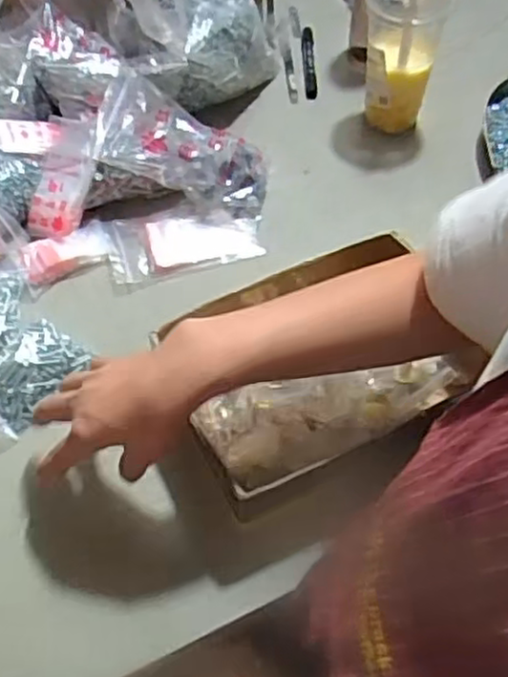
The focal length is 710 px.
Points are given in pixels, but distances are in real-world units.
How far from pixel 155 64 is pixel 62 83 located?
0.347 feet

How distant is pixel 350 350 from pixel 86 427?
191mm

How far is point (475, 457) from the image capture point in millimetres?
306

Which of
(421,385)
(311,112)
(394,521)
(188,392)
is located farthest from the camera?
(311,112)

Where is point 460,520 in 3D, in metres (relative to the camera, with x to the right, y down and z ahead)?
(0.085, 0.075, 0.295)

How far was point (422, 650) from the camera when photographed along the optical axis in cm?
32.4

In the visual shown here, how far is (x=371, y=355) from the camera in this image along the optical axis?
1.672ft

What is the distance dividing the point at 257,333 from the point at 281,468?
0.138 metres

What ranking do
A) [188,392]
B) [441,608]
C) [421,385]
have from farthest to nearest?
[421,385] → [188,392] → [441,608]

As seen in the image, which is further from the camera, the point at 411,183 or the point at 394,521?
the point at 411,183

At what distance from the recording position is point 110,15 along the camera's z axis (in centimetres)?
86.8

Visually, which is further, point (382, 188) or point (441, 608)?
point (382, 188)

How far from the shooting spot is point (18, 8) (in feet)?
2.631

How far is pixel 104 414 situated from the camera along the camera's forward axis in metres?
0.478

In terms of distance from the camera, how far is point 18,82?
76.4cm

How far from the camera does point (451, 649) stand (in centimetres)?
30.6

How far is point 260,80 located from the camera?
886 millimetres

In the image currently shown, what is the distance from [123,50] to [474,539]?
748 millimetres

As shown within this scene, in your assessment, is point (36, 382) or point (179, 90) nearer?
point (36, 382)

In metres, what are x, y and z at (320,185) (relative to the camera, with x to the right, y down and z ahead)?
(0.074, -0.171, 0.791)

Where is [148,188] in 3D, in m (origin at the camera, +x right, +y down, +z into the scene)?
(-0.115, -0.163, 0.759)

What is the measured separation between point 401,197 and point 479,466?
1.769 feet

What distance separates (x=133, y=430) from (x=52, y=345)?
20.6 centimetres
